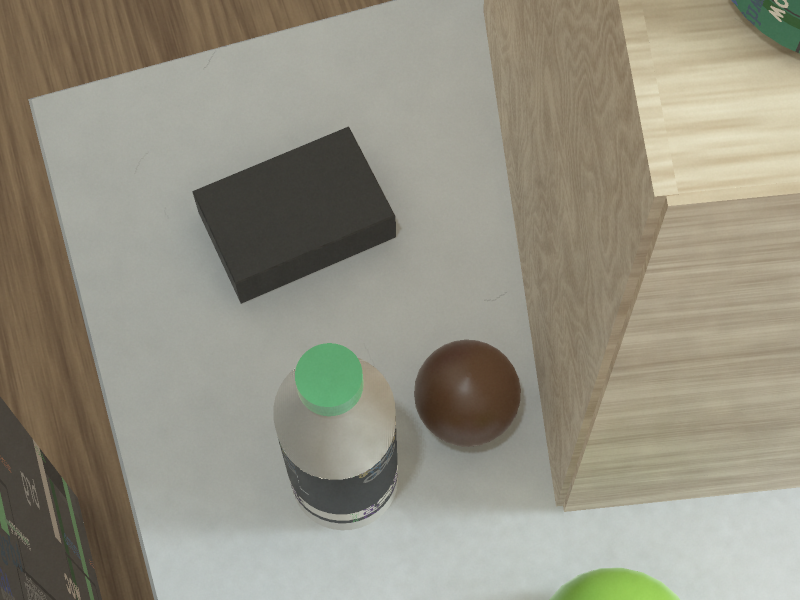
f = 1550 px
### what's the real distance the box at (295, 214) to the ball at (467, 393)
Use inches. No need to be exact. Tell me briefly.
Roughly 6 inches in a straight line.

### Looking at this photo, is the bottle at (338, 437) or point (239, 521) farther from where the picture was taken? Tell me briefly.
point (239, 521)

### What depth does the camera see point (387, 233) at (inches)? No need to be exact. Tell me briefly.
Maybe 35 inches.

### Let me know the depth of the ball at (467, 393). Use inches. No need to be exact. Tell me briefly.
Estimated at 31 inches.

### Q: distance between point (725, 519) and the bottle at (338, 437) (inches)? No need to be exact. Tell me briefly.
About 9 inches, straight-line.

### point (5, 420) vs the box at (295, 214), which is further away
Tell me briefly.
Probably point (5, 420).

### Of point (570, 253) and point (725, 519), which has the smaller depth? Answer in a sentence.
I'd say point (570, 253).

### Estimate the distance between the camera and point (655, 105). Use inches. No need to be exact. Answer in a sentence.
It's about 20 inches away.

